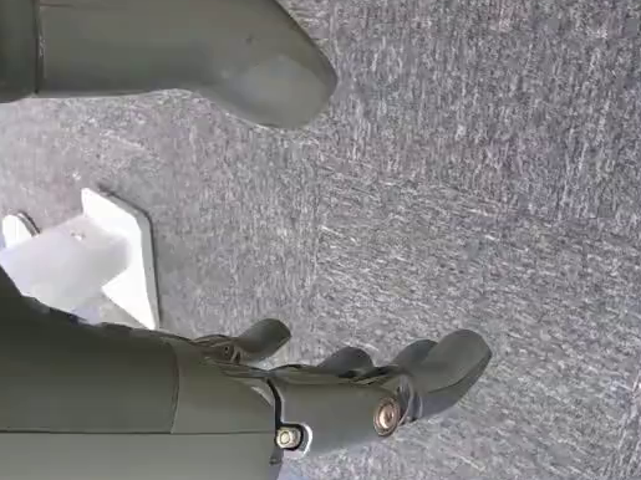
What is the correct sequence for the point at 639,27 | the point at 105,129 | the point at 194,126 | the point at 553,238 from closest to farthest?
the point at 639,27 < the point at 553,238 < the point at 194,126 < the point at 105,129

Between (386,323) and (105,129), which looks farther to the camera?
(105,129)

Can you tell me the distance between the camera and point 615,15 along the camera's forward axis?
42.8 centimetres

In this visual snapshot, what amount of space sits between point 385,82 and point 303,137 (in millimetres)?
151

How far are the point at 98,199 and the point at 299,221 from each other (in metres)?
0.556

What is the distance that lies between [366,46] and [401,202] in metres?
0.177

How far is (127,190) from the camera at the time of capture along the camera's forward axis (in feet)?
3.489

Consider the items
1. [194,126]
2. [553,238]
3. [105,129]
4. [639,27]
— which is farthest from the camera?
[105,129]

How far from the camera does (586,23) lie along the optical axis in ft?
1.455

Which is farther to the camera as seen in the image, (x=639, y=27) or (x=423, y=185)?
(x=423, y=185)

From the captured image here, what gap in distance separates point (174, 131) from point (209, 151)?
90 millimetres

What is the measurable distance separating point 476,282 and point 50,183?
1085 mm

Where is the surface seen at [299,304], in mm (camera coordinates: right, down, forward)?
(-31, 98, 814)

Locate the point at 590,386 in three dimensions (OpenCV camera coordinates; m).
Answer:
(0.276, 0.150, 0.532)

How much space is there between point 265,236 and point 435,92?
361mm

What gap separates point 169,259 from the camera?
3.403 ft

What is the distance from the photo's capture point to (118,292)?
1198mm

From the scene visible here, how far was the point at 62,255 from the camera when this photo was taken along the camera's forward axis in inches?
41.42

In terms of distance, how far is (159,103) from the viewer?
0.900 meters

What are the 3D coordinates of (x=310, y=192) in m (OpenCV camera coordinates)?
(-0.013, -0.063, 0.727)

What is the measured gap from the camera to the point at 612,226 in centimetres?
47.4

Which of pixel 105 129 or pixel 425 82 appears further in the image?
pixel 105 129

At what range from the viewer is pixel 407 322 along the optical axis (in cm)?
67.8
